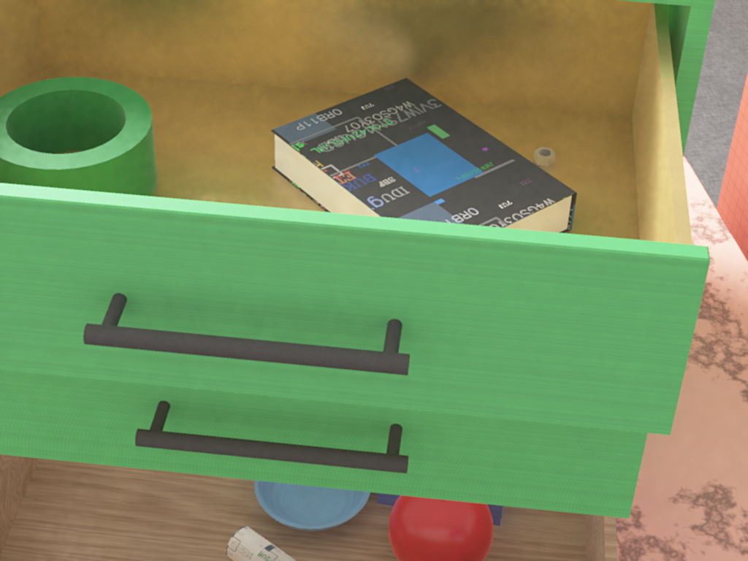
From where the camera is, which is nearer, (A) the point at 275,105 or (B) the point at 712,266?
(A) the point at 275,105

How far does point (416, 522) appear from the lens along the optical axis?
990 mm

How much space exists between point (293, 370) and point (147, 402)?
0.16 metres

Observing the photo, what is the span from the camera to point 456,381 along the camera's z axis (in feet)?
2.47

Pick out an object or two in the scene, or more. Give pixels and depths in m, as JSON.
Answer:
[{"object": "book", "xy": [417, 165], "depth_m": 0.899}]

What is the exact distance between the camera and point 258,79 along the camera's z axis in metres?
1.02

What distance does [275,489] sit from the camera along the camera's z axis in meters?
1.08

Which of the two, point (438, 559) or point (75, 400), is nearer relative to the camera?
point (75, 400)

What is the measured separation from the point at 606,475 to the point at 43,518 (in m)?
0.45

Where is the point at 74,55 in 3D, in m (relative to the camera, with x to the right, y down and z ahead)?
(-0.221, -0.166, 1.029)

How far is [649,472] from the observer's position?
3.749ft

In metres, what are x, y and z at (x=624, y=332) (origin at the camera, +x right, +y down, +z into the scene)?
(0.129, 0.027, 0.718)

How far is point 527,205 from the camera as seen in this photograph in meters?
0.87

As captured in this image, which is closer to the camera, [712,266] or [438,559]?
[438,559]

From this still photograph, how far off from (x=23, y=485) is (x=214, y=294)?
0.42 meters

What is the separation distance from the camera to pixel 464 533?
987 millimetres

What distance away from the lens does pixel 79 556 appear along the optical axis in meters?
1.04

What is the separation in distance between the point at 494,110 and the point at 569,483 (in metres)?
0.28
